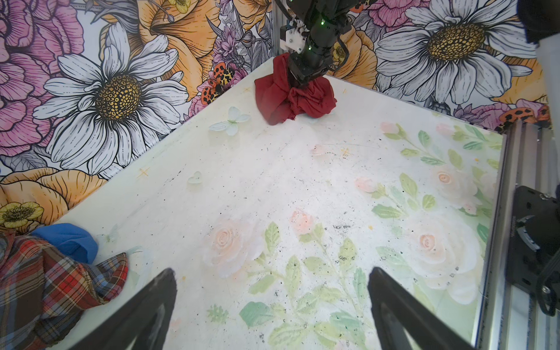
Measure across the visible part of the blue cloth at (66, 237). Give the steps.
Actual size ≈ 11.5 cm
Edges: (44, 226), (96, 254)
Size in pixels = √((96 - 44)² + (254 - 226)²) = 59 px
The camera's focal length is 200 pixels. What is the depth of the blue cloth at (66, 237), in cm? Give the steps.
Depth = focal length × actual size / size in pixels = 200 × 11.5 / 59 = 39.0 cm
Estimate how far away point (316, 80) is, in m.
0.502
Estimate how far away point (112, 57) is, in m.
0.399
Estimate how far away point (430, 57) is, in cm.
51.6
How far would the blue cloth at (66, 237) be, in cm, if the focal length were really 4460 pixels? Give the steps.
Depth = focal length × actual size / size in pixels = 4460 × 11.5 / 59 = 869.3 cm
